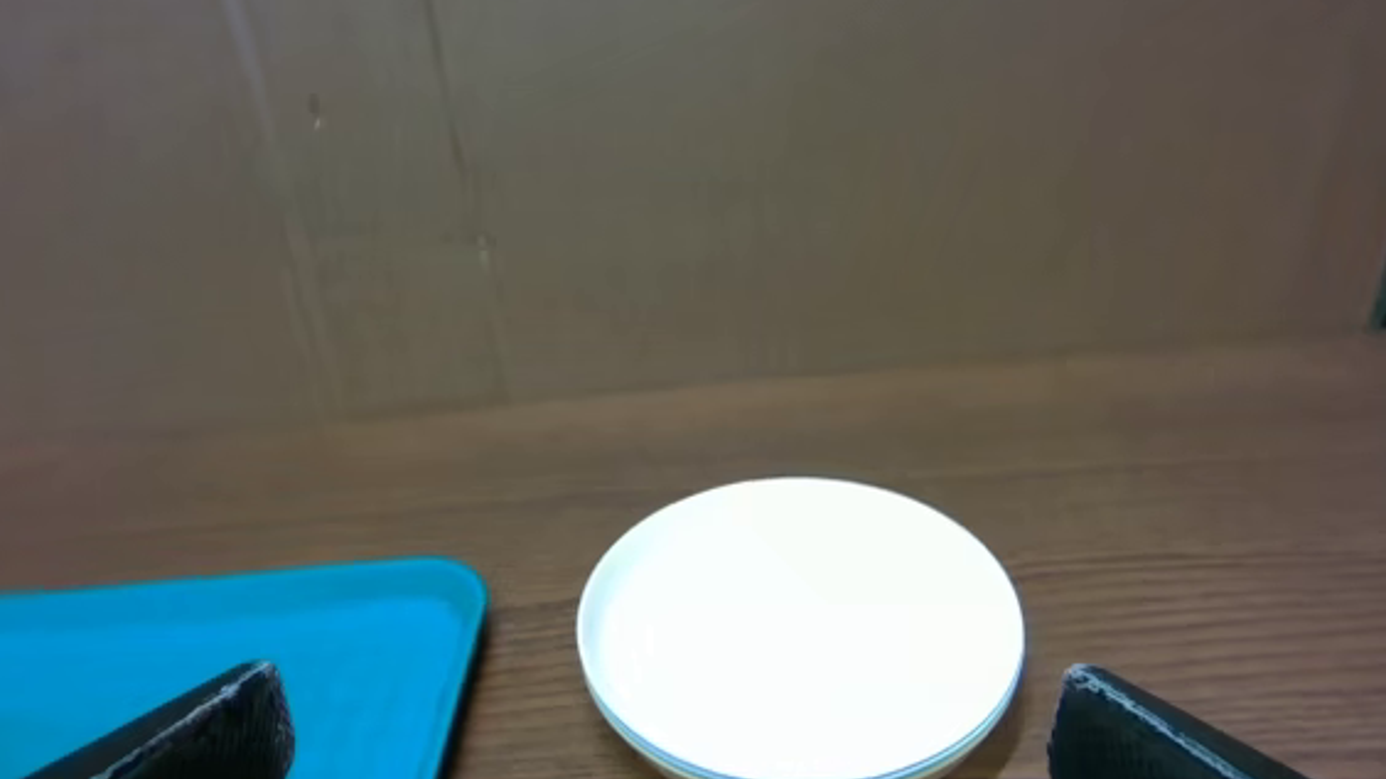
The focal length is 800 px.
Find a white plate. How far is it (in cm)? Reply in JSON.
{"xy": [802, 622], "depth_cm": 35.8}
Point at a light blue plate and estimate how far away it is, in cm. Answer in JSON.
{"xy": [25, 674], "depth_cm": 39.7}
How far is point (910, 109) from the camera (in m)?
0.53
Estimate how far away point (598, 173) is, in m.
0.56
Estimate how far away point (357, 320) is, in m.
0.62
